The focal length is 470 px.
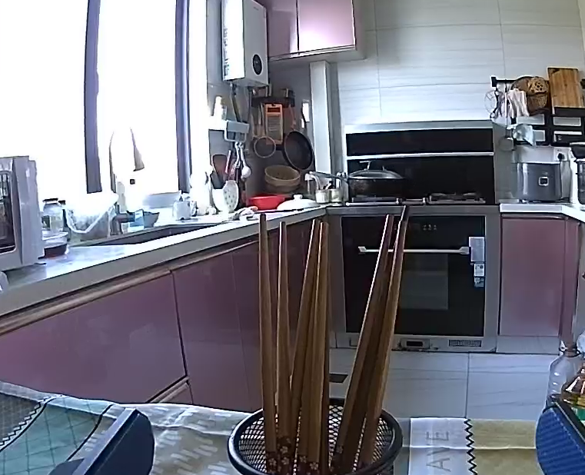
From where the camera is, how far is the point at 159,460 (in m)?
0.353

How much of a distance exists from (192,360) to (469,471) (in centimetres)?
110.4

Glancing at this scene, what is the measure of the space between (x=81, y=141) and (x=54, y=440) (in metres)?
1.657

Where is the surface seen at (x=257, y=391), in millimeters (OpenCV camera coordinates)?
(-138, 579, 1719)

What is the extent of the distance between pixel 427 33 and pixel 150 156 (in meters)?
1.839

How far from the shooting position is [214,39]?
8.174 feet

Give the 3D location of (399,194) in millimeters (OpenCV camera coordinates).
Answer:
(599, -245, 2617)

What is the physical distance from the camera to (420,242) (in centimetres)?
234.8

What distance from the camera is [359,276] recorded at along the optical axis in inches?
97.64

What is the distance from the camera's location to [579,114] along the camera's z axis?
2.396 m

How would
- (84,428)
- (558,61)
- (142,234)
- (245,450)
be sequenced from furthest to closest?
1. (558,61)
2. (142,234)
3. (84,428)
4. (245,450)

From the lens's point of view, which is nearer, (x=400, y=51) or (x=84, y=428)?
(x=84, y=428)

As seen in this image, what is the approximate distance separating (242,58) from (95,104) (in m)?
0.985

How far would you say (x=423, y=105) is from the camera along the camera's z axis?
109.86 inches

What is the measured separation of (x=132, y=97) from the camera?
6.981ft

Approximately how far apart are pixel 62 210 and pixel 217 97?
4.186 feet

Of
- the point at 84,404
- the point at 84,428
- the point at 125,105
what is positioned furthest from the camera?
the point at 125,105

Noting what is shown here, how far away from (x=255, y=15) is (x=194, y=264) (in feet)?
6.281

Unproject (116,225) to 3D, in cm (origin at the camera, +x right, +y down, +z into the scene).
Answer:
(-65.6, -5.3, 167.5)

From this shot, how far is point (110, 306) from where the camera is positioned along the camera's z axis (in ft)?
3.257

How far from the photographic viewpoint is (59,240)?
1247mm

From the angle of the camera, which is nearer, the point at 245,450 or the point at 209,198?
the point at 245,450

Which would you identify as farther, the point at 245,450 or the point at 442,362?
the point at 442,362
